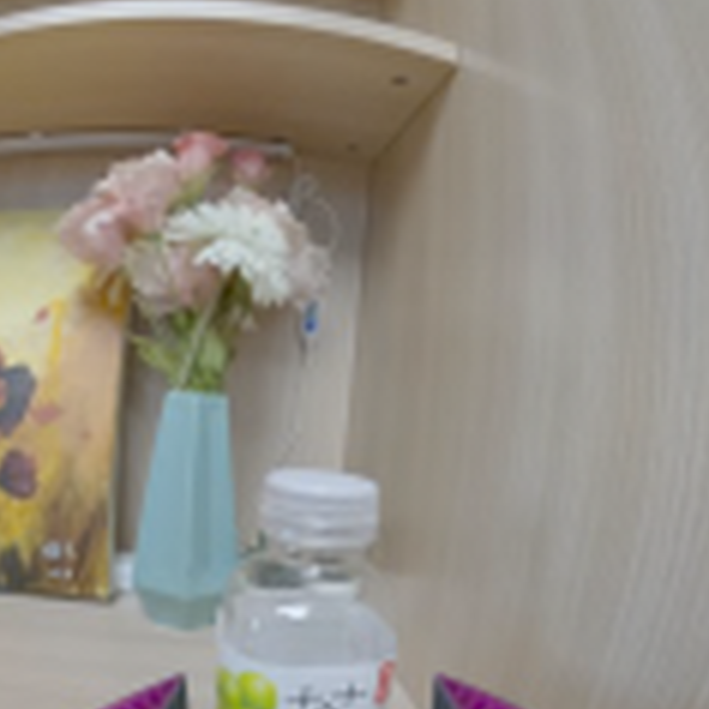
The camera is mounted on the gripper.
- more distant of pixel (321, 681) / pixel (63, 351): pixel (63, 351)
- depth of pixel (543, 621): 8.3 inches
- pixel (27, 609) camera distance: 14.3 inches
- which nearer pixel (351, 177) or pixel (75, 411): pixel (75, 411)
